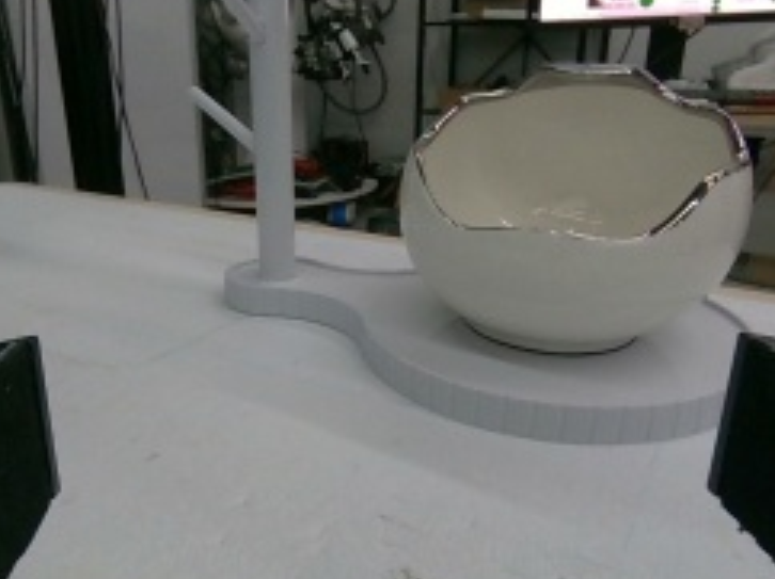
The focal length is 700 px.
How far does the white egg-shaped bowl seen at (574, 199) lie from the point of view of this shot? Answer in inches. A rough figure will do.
12

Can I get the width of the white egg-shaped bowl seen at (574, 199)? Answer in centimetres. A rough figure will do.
12

